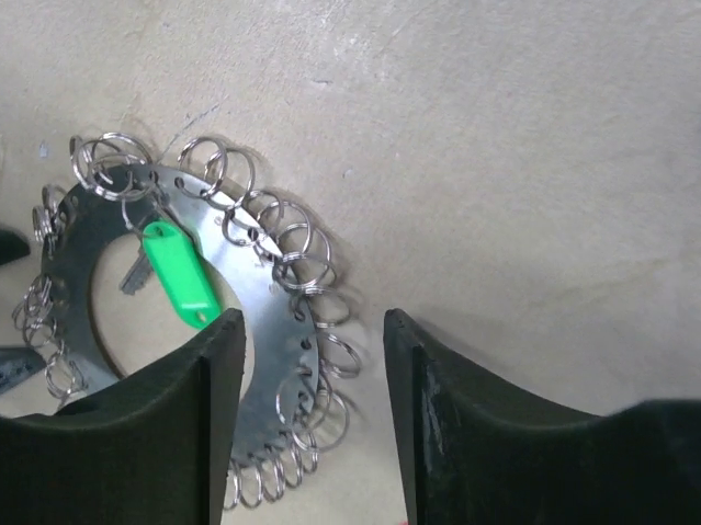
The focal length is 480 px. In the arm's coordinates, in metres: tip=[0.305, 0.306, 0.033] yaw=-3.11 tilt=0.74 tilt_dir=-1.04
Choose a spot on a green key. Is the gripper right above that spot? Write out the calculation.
Green key: at (172, 257)
Going straight down, the gripper lands at: (339, 297)
Gap right in the image ≈ -0.064 m
Gap up in the image ≈ 0.012 m
Image right, in the arm's axes = (cos(yaw), sin(yaw)) = (cos(-3.11), sin(-3.11)) = (-1.000, -0.032)
Image up, in the arm's axes = (-sin(yaw), cos(yaw)) = (0.032, -1.000)
Move = gap right · image right + gap up · image up = -0.064 · (-1.000, -0.032) + 0.012 · (0.032, -1.000) = (0.064, -0.010) m
New position = tip + move = (0.305, 0.306) + (0.064, -0.010) = (0.369, 0.296) m
Length of the move = √(0.064² + (-0.010)²) = 0.065 m
Lined up (within 0.02 m)? 0.065 ≥ 0.02, so no
